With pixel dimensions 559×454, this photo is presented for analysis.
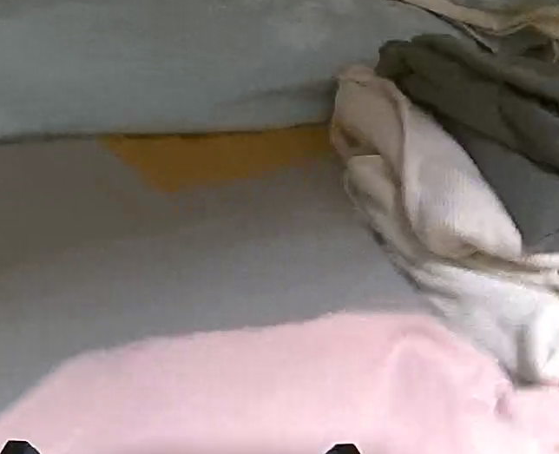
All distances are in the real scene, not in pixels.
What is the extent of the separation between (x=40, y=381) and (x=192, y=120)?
18.4cm

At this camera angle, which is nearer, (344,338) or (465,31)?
(344,338)

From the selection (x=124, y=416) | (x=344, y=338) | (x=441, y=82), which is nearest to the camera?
(x=124, y=416)

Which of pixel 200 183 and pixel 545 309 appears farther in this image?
pixel 200 183

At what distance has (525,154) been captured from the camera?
203 mm

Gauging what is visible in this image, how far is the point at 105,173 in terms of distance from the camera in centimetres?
27.4

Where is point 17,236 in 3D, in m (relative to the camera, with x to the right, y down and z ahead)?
(-0.122, 0.002, 0.229)

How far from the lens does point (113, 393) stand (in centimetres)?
16.3

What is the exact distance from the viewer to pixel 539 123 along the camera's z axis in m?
0.194

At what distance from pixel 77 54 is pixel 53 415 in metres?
0.208

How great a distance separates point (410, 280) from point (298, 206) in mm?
69

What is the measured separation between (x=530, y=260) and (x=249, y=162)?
161 mm

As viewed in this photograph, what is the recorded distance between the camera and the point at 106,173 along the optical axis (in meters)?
0.274

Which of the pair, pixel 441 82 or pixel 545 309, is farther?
pixel 441 82

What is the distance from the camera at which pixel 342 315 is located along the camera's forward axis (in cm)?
20.0

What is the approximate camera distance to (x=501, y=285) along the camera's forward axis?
8.15 inches

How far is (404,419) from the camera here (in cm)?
16.9

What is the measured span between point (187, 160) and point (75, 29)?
10.2cm

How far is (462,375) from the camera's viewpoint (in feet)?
0.607

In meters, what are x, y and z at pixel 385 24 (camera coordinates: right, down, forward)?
(0.081, -0.148, 0.366)

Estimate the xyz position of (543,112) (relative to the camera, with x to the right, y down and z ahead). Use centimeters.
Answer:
(10.6, -4.8, 19.1)

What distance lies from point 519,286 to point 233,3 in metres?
0.239

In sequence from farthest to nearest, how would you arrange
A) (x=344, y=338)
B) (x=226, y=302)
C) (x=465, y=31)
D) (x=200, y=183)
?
1. (x=465, y=31)
2. (x=200, y=183)
3. (x=226, y=302)
4. (x=344, y=338)
